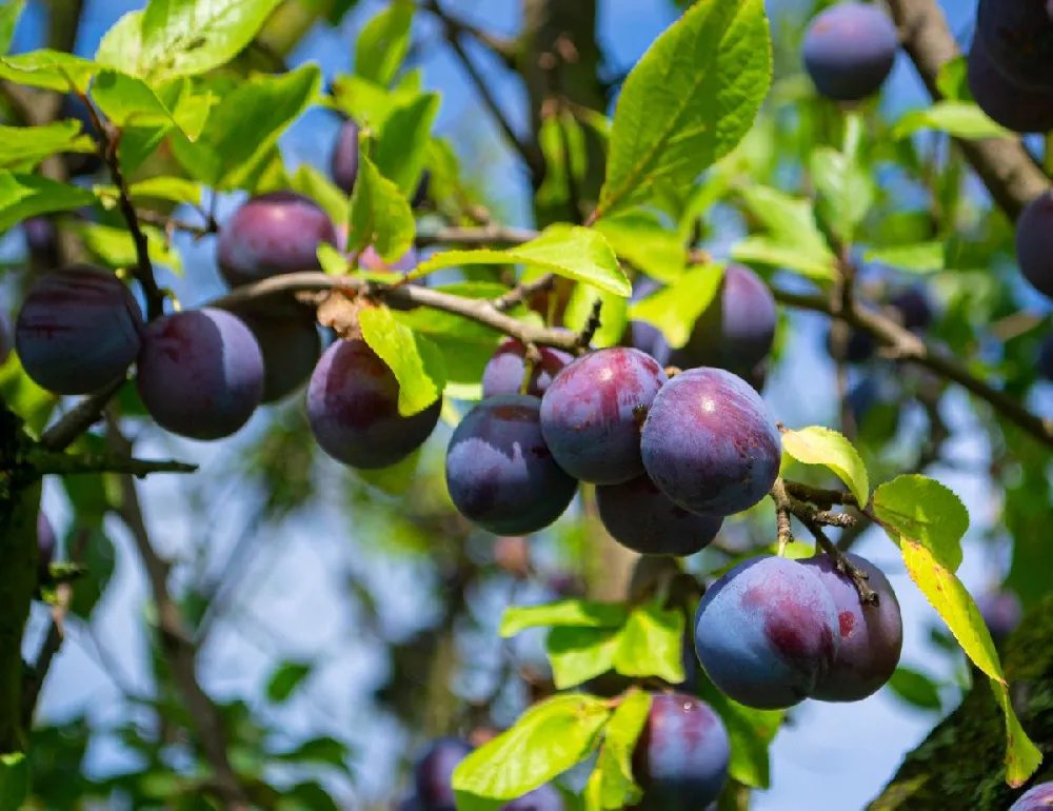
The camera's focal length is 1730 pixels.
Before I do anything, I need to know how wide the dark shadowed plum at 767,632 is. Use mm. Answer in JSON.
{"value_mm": 39}
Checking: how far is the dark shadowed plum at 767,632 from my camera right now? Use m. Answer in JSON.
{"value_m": 0.461}
